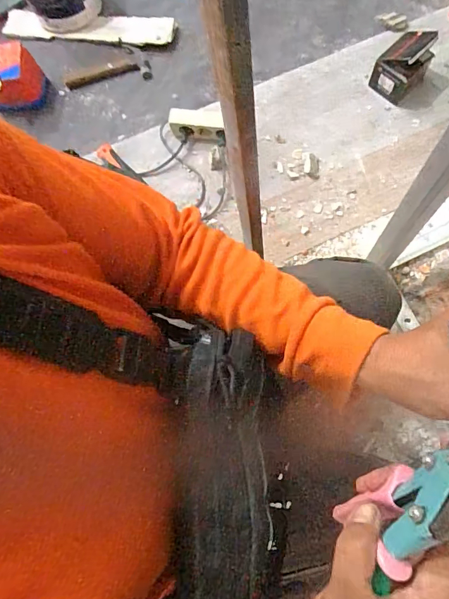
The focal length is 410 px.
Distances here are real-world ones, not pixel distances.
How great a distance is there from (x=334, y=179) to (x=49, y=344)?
849 mm

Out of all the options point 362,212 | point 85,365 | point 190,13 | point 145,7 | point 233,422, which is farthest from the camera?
point 145,7

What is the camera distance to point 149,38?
1.072 metres

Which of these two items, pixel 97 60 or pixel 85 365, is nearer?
pixel 85 365

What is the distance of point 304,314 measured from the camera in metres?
0.315

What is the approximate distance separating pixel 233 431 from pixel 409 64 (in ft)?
3.069

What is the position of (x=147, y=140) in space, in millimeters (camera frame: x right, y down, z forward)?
(-184, -394, 1023)

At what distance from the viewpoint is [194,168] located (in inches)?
39.45

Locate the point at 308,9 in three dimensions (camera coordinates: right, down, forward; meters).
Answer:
(0.230, -0.781, 1.058)

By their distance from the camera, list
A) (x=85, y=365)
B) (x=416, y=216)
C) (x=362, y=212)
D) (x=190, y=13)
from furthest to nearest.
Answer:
1. (x=190, y=13)
2. (x=362, y=212)
3. (x=416, y=216)
4. (x=85, y=365)

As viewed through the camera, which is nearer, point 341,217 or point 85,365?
point 85,365

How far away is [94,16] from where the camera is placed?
1.122m

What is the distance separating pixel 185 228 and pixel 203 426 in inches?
6.69

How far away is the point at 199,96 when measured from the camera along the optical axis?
1063mm

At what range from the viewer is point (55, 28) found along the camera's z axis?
1151 mm

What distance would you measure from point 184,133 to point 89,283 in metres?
0.815

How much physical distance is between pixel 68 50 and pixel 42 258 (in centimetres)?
113.5

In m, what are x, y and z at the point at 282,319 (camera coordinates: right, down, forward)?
(0.047, 0.016, 0.320)

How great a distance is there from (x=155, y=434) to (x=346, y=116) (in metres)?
0.951

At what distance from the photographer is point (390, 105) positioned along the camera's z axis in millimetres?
980

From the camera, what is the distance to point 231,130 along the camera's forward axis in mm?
311

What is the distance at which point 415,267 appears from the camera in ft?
2.805

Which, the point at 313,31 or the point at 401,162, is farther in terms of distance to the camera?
the point at 313,31
